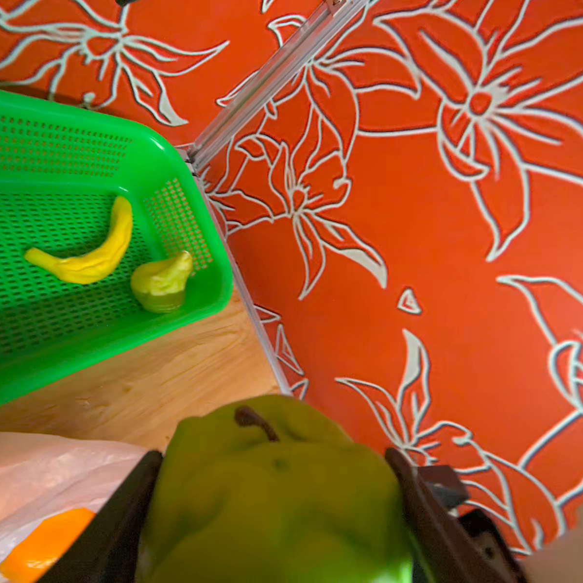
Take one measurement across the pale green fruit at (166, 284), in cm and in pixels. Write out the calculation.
Actual size ≈ 7.2 cm
Edges: (134, 296), (189, 277)
Size in the image = sqrt((189 - 134)^2 + (296 - 277)^2) = 58 px
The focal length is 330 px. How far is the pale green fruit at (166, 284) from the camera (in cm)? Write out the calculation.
Distance from the camera = focal length * actual size / size in the image = 330 * 7.2 / 58 = 41.0 cm
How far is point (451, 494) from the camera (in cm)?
19.4
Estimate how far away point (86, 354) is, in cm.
28.6
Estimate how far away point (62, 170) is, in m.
0.416
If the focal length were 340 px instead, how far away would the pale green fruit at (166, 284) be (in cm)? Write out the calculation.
Distance from the camera = focal length * actual size / size in the image = 340 * 7.2 / 58 = 42.2 cm
